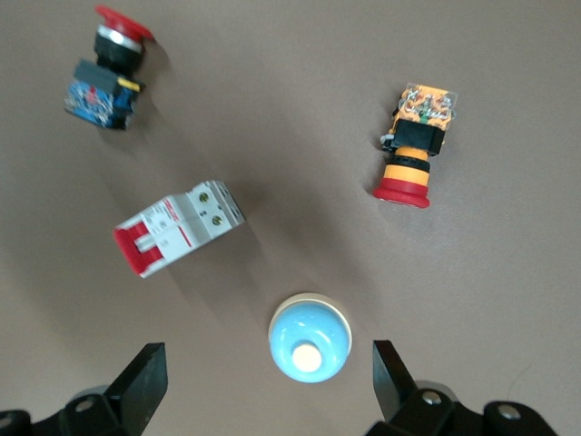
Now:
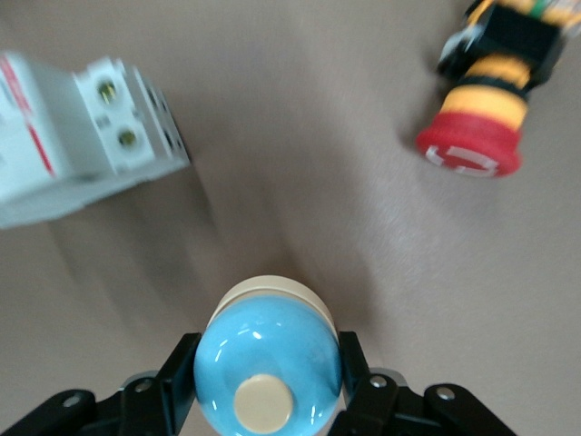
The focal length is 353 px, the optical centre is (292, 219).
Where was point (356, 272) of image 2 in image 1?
[352, 272]
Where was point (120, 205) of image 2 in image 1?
[206, 250]
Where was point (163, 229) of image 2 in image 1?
[234, 261]
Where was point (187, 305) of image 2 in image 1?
[253, 304]
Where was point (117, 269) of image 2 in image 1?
[209, 288]
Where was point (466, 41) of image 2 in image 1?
[390, 140]
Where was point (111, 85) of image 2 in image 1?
[205, 194]
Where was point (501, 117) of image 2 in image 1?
[415, 181]
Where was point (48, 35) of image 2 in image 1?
[155, 159]
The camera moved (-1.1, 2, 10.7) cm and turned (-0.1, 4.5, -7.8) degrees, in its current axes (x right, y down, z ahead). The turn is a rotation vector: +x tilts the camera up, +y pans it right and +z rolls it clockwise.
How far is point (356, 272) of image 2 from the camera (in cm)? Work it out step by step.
Match in image 1: (352, 272)
Lens distortion: small
Without the rotation = (352, 272) rotated by (0.1, -4.5, 7.8) degrees = (316, 277)
Shift in x = 316 − 356 = -40 px
Pixels from centre = 316 − 292 = 24 px
Depth = (focal length × move right − pixels from centre × move ahead) ÷ shift = (353 × (-1.1) − 24 × 10.7) ÷ (-40) = (-388.3 − 256.8) ÷ (-40) = -645.1 ÷ (-40) = 16.1 cm
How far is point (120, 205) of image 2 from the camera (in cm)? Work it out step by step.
Match in image 1: (206, 250)
Lens distortion: small
Without the rotation = (206, 250) rotated by (0.1, -4.5, 7.8) degrees = (173, 236)
Shift in x = 173 − 120 = 53 px
Pixels from centre = 173 − 292 = -119 px
Depth = (focal length × move right − pixels from centre × move ahead) ÷ shift = (353 × (-1.1) − (-119) × 10.7) ÷ 53 = (-388.3 − (-1273.3)) ÷ 53 = 885 ÷ 53 = 16.7 cm
